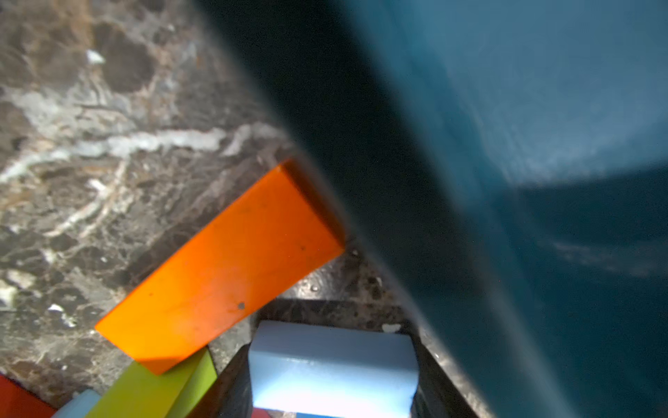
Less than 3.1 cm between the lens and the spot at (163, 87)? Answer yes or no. no
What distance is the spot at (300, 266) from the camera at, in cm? The depth is 6.8 cm.
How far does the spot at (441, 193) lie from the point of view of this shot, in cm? Somewhere near 7.3 cm.
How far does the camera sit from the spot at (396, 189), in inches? The spot at (396, 189) sits about 2.9 in away.
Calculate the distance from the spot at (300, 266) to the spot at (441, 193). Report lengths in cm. That's roughly 4.8 cm.
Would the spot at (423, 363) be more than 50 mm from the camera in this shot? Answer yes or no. yes
